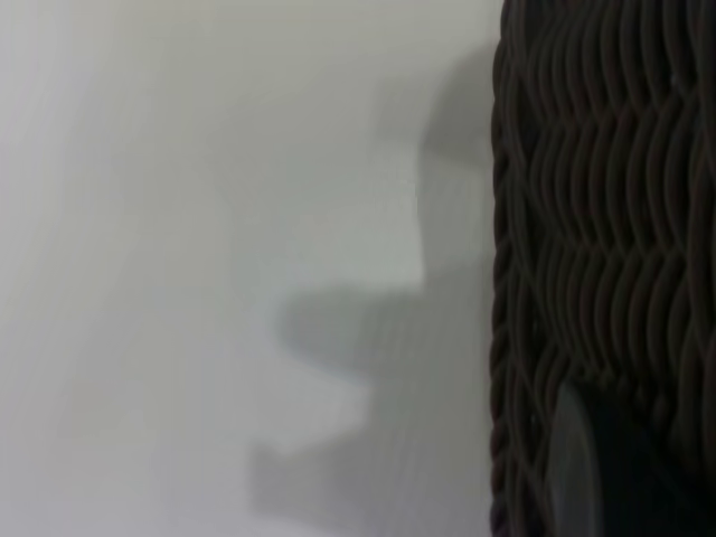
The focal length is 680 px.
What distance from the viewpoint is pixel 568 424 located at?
0.12 meters

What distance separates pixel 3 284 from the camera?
0.27 m

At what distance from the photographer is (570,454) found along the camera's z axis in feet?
0.37

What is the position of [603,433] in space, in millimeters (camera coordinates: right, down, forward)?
(37, 24, 107)

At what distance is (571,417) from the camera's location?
11.6 cm

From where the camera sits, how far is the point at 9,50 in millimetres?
281

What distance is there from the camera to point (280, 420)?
0.26 m

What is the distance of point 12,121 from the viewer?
0.914 feet

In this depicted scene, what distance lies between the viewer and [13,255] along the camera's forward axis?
273 millimetres

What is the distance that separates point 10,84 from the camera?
0.915ft
